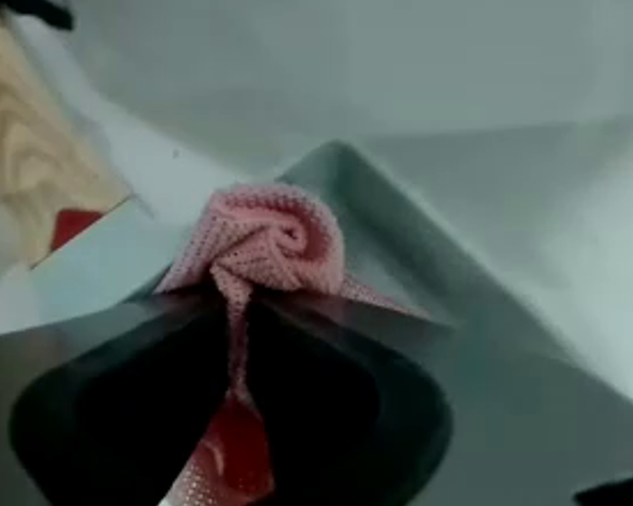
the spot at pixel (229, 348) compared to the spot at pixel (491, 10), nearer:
spot at pixel (491, 10)
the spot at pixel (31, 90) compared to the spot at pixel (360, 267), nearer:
spot at pixel (31, 90)
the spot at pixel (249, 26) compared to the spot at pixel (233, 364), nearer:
spot at pixel (249, 26)
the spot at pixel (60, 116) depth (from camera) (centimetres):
8.4
